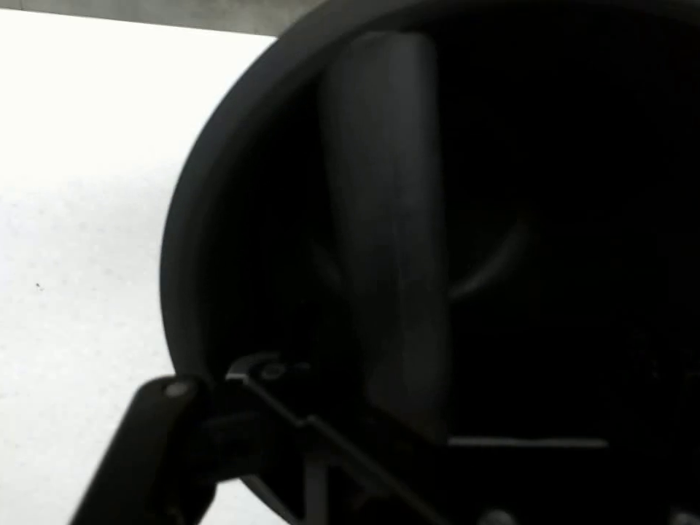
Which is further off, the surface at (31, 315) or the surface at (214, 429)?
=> The surface at (31, 315).
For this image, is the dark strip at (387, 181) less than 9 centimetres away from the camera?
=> No.
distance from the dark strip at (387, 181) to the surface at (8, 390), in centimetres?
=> 29.1 centimetres.
